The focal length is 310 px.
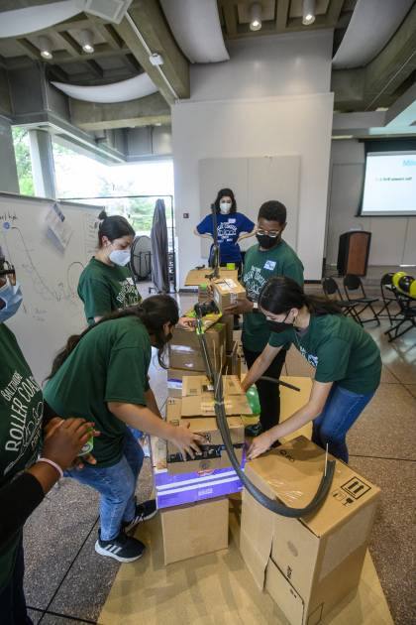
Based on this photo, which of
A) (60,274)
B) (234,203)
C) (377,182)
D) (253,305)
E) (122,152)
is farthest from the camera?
(122,152)

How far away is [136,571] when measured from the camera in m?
1.30

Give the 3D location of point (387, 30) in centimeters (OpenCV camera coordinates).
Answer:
(239, -375, 412)

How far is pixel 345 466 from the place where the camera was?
3.80 feet

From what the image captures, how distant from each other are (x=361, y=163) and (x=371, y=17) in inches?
113

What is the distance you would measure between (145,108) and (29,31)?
8.26 feet

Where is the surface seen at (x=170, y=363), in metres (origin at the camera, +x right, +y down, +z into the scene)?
(-0.21, 0.29, 1.75)

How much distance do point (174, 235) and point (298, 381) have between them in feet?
13.4

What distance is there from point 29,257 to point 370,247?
669 centimetres

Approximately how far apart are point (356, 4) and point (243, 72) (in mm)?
1787

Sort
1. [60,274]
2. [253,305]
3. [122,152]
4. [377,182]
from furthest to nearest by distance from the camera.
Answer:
[122,152]
[377,182]
[60,274]
[253,305]

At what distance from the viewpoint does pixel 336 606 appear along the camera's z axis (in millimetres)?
1164

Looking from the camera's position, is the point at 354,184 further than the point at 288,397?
Yes

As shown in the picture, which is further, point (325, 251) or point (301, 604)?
point (325, 251)

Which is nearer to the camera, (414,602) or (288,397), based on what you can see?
(414,602)

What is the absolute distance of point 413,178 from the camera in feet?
20.9

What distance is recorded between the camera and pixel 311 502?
3.17ft

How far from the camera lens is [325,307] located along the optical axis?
48.8 inches

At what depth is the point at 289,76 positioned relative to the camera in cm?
496

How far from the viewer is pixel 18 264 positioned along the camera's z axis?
6.70 feet

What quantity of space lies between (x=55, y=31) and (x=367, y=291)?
21.4ft

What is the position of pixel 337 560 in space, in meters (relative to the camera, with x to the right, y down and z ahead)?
(0.42, 0.81, 1.01)

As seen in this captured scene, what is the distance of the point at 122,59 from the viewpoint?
17.6ft
